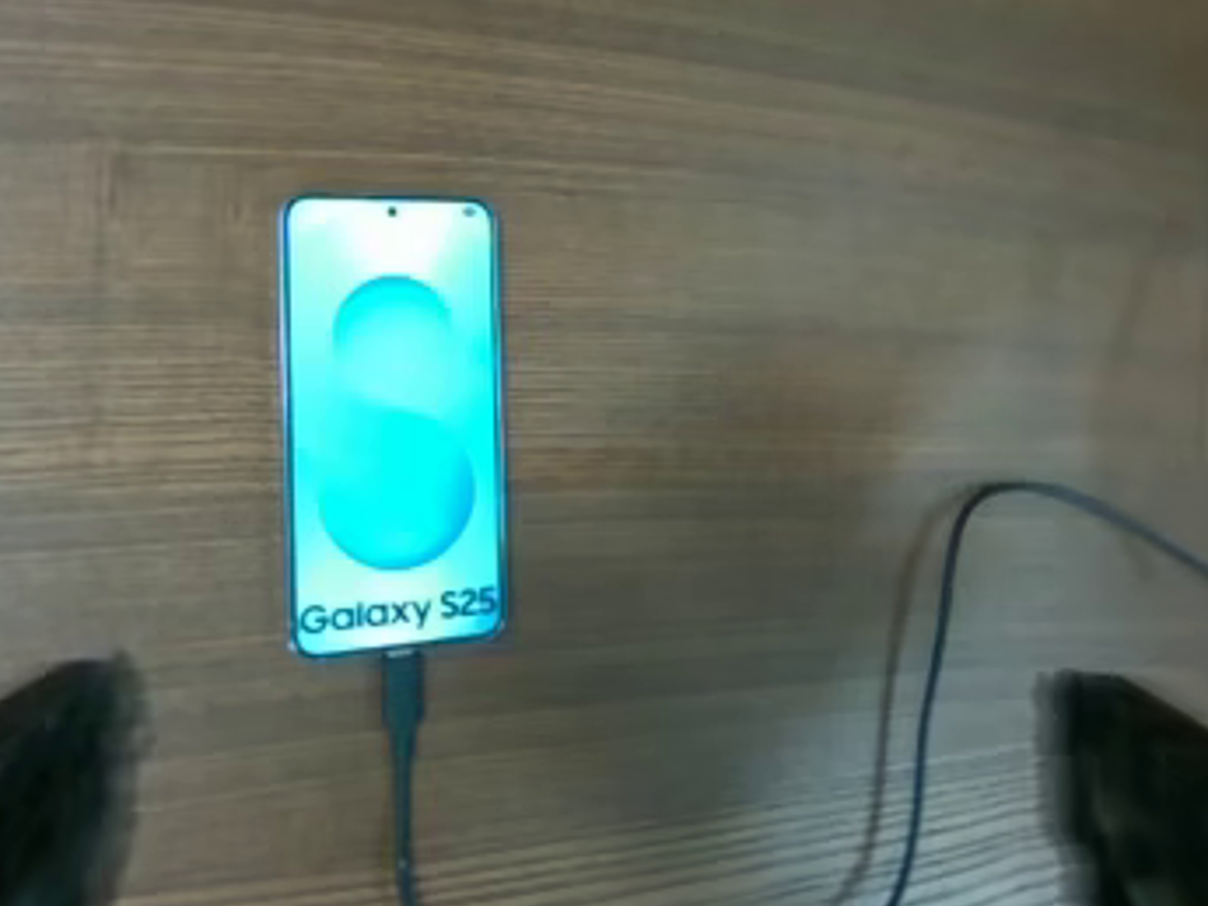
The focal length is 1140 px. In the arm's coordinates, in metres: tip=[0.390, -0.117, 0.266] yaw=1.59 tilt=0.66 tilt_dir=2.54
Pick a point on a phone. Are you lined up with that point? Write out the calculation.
Phone: at (390, 355)
Spot straight below the gripper: (232, 486)
Offset right in the image ~ 0.048 m
Offset up in the image ~ 0.042 m
Image right, in the arm's axes = (cos(yaw), sin(yaw)) = (cos(1.59), sin(1.59)) = (-0.019, 1.000)
Image up, in the arm's axes = (-sin(yaw), cos(yaw)) = (-1.000, -0.019)
Move = offset right * image right + offset up * image up = 0.048 * (-0.019, 1.000) + 0.042 * (-1.000, -0.019) = (-0.043, 0.047) m
New position = tip + move = (0.390, -0.117) + (-0.043, 0.047) = (0.347, -0.070) m
Length of the move = sqrt((-0.043)**2 + 0.047**2) = 0.064 m
Lined up (within 0.02 m)? 0.064 >= 0.02, so no
